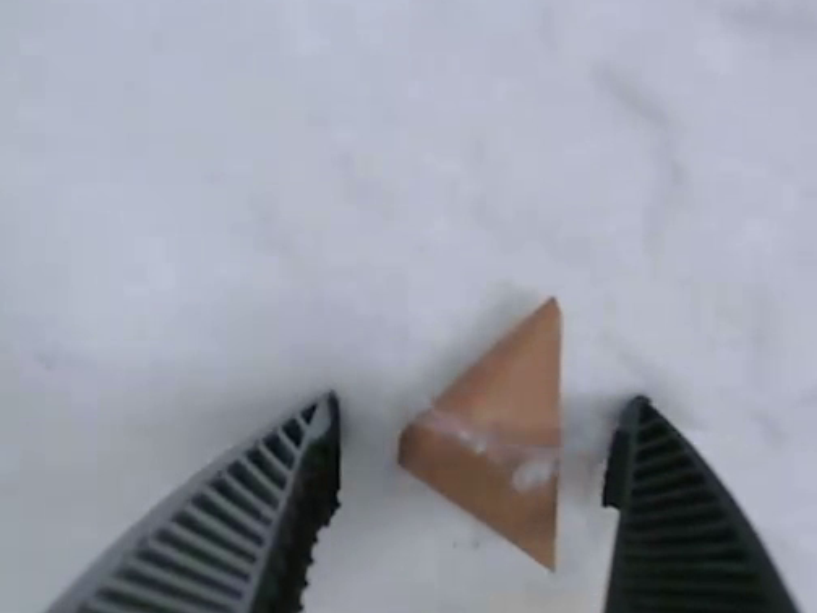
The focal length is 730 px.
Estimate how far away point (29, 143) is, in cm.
9.8
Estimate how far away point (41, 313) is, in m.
0.109
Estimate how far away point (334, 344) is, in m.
0.112
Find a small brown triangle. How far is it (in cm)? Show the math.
Position in the image: (496, 435)
Endpoints: (403, 431), (560, 433)
Apparent size = sqrt((560 - 403)^2 + (433 - 431)^2) = 157 px
True size ≈ 2.6 cm
Depth = focal length * true size / apparent size = 730 * 2.6 / 157 = 12.1 cm
